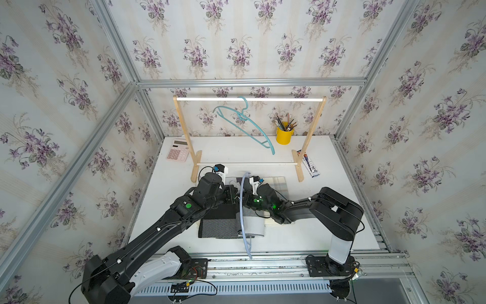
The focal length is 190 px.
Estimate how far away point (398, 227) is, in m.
0.810
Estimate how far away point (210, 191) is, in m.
0.573
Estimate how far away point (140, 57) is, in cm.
88.5
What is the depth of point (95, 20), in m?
0.722
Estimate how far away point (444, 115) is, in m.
0.639
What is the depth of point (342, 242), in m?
0.547
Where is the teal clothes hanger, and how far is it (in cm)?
(263, 144), 81.9 cm
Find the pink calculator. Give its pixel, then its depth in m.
(178, 150), 1.129 m
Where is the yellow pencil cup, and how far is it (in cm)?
(283, 137), 116.7 cm
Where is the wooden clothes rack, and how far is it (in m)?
(297, 158), 1.104 m
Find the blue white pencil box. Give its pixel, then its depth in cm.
(313, 171), 104.5 cm
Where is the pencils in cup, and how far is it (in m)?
(291, 124), 1.141 m
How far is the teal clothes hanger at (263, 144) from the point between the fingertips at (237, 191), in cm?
23.4
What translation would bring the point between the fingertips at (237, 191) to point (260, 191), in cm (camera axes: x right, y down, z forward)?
9.4, -0.9, -4.3
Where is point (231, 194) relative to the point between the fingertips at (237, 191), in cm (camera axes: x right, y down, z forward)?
-1.6, -0.9, -10.8
